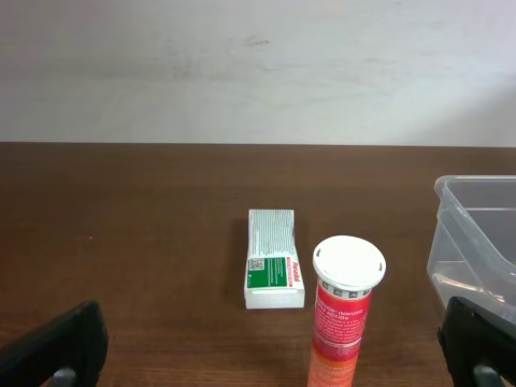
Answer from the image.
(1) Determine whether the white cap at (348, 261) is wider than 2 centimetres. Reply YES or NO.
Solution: YES
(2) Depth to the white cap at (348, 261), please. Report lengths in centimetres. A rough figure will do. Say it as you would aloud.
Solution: sixteen centimetres
